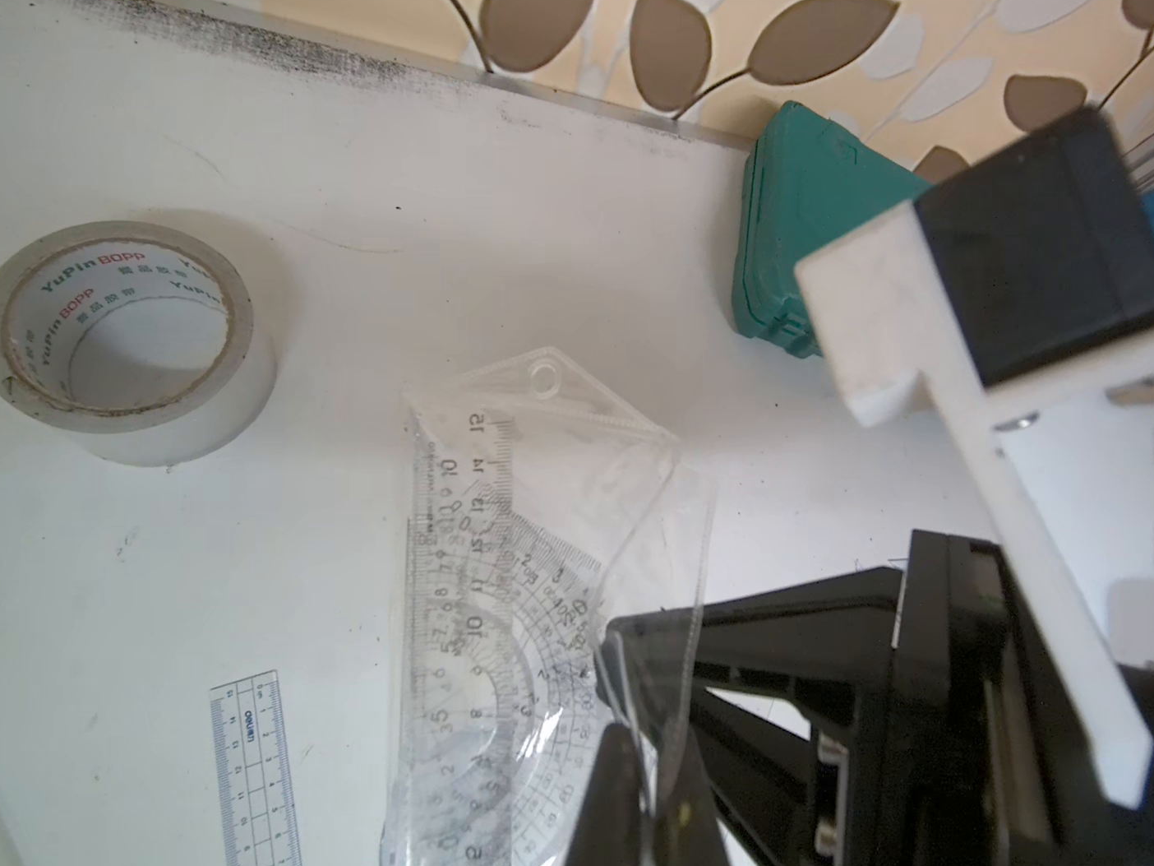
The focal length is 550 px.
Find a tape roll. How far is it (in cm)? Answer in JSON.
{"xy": [121, 344], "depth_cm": 27.8}
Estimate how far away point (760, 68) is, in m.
0.463
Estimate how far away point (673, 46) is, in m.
0.437
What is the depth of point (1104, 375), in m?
0.079
